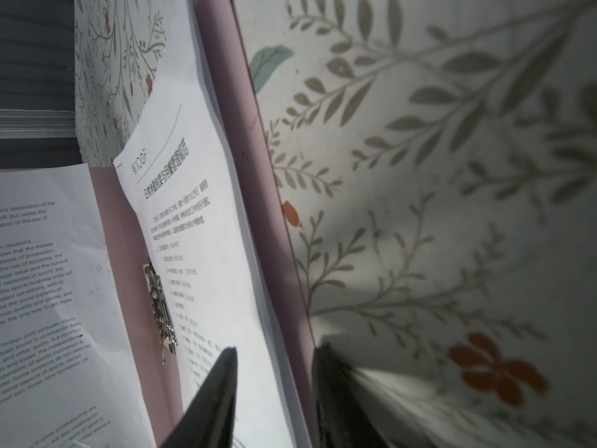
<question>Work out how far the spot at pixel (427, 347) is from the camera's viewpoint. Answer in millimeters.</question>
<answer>65 mm</answer>
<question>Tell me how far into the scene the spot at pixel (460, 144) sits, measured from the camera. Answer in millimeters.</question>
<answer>52 mm</answer>
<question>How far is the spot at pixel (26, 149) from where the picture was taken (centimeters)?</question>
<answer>54.6 cm</answer>
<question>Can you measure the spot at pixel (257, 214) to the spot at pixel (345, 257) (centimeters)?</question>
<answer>4.2 cm</answer>
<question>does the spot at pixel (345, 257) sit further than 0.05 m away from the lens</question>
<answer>yes</answer>
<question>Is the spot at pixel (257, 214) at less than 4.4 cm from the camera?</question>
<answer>no</answer>
